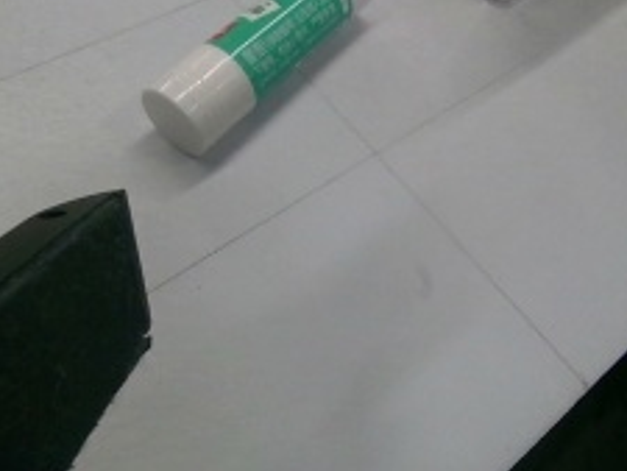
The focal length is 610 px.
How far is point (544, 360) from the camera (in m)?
0.20
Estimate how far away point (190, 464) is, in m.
0.16
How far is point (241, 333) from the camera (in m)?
0.18
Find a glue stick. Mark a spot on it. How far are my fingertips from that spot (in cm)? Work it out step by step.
Where the fingertips would meet: pixel (417, 247), depth ≈ 10.8 cm
Glue stick: pixel (207, 93), depth ≈ 18.6 cm
Ahead = object depth − fingertip depth = 18.6 − 10.8 = 7.8 cm
Right of the fingertips ≈ -6.1 cm
Down from the fingertips ≈ -5.1 cm
Straight-line distance = √(ahead² + right² + down²) = √(7.8² + (-6.1)² + (-5.1)²) = 11.1 cm
